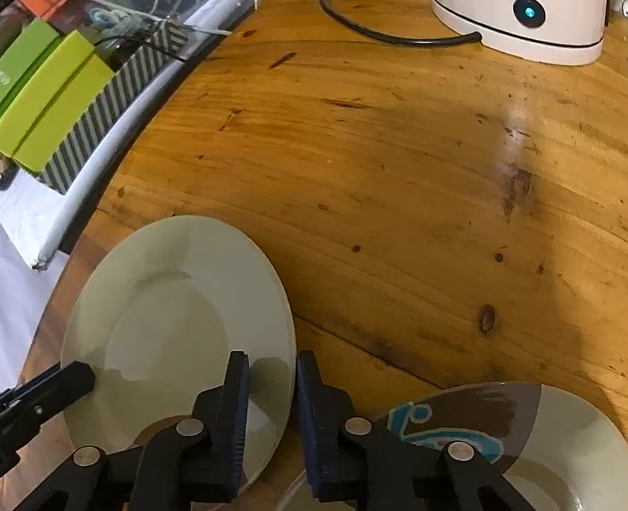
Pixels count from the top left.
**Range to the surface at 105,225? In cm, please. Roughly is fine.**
The camera is 22 centimetres from the surface at 105,225.

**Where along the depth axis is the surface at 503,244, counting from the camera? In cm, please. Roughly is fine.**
It's roughly 13 centimetres from the lens.

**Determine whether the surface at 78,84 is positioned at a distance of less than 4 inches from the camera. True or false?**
false

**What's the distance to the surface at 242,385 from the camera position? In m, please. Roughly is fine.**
Approximately 0.10 metres.

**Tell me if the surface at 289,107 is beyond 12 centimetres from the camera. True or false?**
true

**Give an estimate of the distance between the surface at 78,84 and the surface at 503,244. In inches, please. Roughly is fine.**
That's roughly 16 inches.

